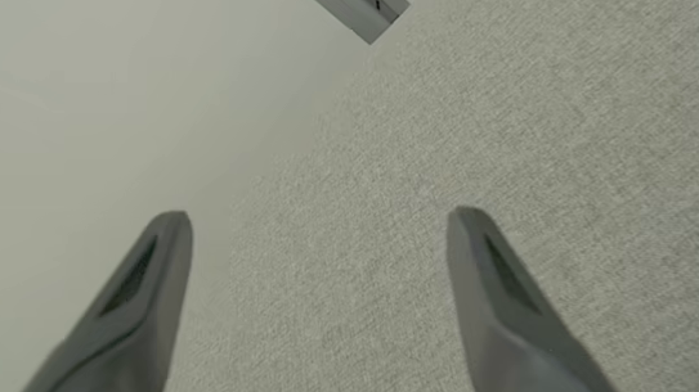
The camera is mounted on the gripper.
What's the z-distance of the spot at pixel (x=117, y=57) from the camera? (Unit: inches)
27.4 inches.
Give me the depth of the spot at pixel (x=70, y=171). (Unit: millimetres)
781 millimetres.
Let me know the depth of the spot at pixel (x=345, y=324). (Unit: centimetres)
26.4 centimetres.
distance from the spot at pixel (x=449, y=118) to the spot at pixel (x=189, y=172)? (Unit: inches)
22.4 inches.
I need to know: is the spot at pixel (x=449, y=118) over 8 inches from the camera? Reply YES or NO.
YES.
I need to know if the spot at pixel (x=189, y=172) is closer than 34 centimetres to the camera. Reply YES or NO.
NO.
